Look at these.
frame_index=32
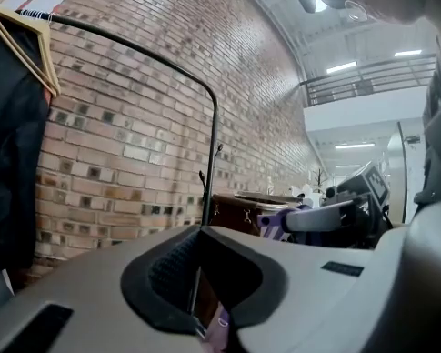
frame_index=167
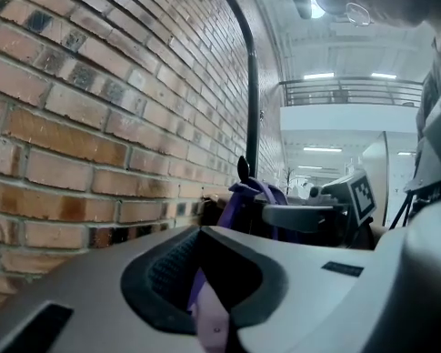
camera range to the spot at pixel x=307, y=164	5.440 m
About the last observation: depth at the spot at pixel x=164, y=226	0.379 m
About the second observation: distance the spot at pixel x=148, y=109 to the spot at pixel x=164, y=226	0.329 m
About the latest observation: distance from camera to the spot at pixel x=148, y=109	0.278 m
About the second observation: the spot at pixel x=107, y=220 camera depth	0.233 m
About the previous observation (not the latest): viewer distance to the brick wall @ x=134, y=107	0.506 m
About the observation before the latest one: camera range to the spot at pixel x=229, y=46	0.985 m
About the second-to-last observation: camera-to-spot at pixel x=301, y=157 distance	2.675 m
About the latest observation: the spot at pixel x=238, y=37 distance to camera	0.724 m
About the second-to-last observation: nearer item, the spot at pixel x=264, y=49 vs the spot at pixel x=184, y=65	The spot at pixel x=184, y=65
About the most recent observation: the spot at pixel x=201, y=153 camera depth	0.495 m
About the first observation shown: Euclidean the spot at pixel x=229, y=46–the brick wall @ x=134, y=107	1.154 m
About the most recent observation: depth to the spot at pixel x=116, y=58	0.177 m
